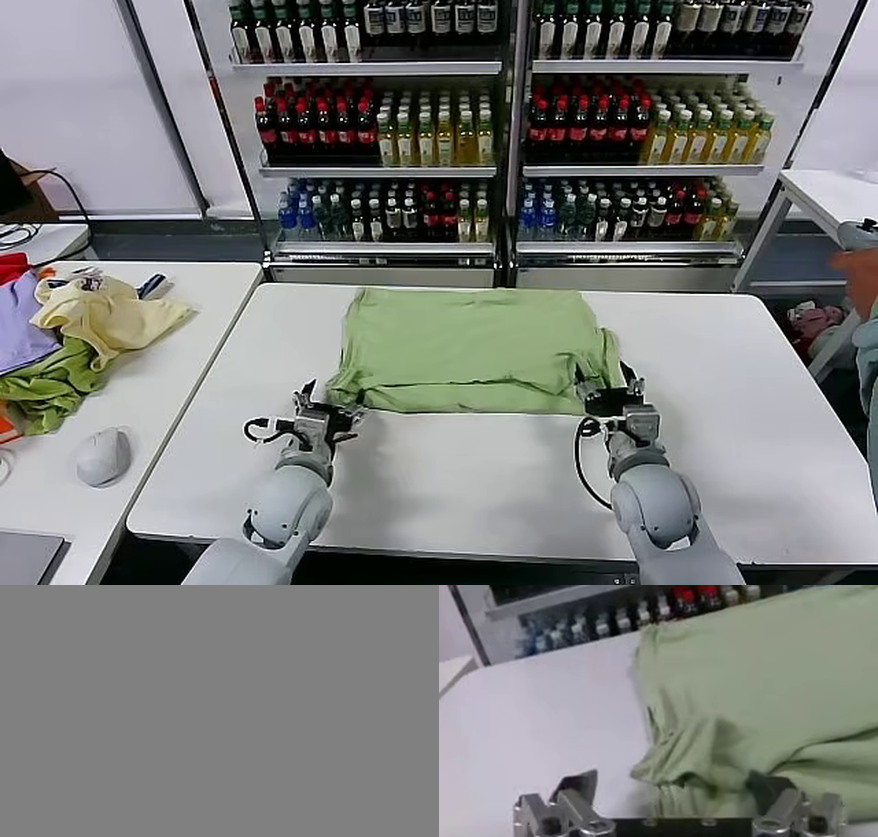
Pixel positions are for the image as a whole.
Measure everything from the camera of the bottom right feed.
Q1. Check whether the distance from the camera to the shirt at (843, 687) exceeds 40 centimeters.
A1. no

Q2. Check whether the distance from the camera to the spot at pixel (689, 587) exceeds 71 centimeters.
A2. yes

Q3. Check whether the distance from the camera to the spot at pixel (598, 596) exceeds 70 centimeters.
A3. yes

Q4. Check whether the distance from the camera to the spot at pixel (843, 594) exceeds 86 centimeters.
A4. no

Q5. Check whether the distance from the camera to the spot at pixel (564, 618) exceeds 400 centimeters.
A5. no

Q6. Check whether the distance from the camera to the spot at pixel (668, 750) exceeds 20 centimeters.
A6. yes

